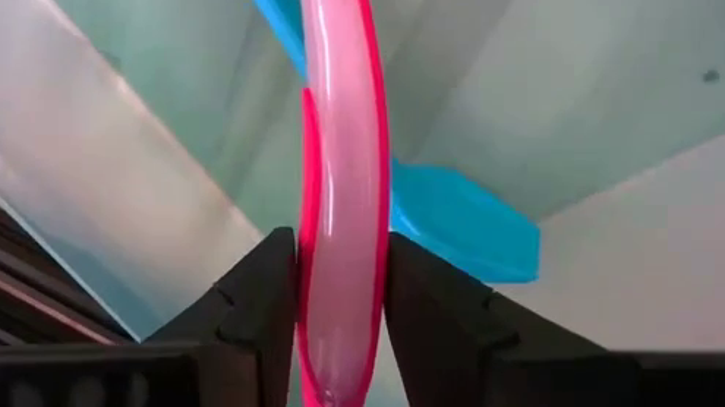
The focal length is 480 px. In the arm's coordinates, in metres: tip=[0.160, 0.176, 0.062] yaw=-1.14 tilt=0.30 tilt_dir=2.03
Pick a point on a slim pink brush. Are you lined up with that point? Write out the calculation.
Slim pink brush: at (340, 120)
Going straight down, the gripper lands at: (340, 250)
Gap right in the picture ≈ 0.001 m
Gap up in the picture ≈ 0.033 m
Picture right, in the arm's axes = (cos(yaw), sin(yaw)) = (cos(-1.14), sin(-1.14)) = (0.418, -0.909)
Picture up, in the arm's axes = (-sin(yaw), cos(yaw)) = (0.909, 0.418)
Move = gap right × picture right + gap up × picture up = 0.001 × (0.418, -0.909) + 0.033 × (0.909, 0.418) = (0.030, 0.013) m
Target = tip + move = (0.160, 0.176) + (0.030, 0.013) = (0.190, 0.189) m
Length of the move = √(0.030² + 0.013²) = 0.033 m
Lined up (within 0.02 m)? 0.033 ≥ 0.02, so no
